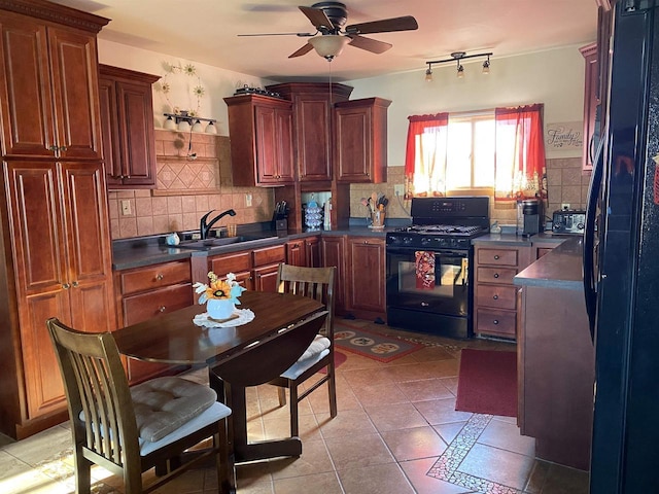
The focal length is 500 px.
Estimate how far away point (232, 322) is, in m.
2.307
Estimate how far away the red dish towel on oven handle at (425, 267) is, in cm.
433.2
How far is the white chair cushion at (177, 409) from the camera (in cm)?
200.0
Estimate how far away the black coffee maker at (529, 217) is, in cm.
417.2
